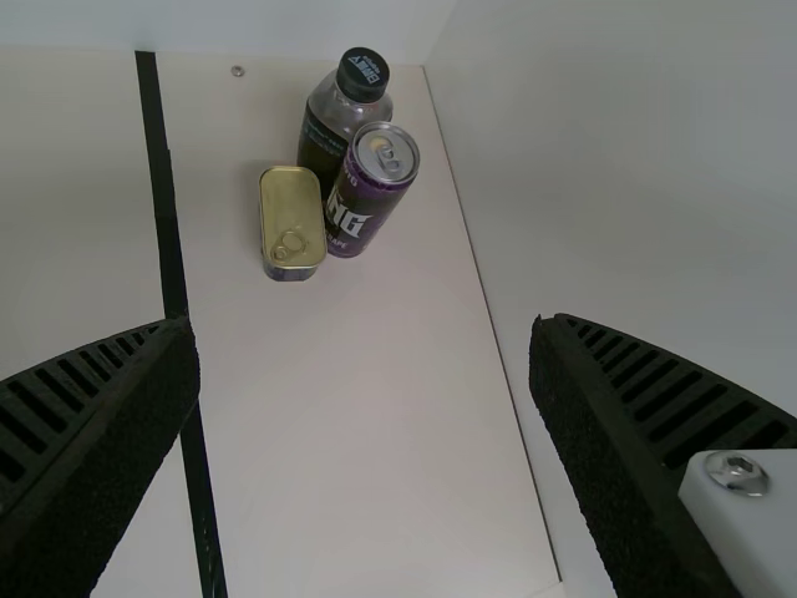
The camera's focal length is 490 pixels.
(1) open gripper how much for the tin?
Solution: Approximately 5.5 cm.
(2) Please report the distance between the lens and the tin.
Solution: Approximately 44.4 cm.
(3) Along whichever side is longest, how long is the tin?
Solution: Approximately 10.6 cm.
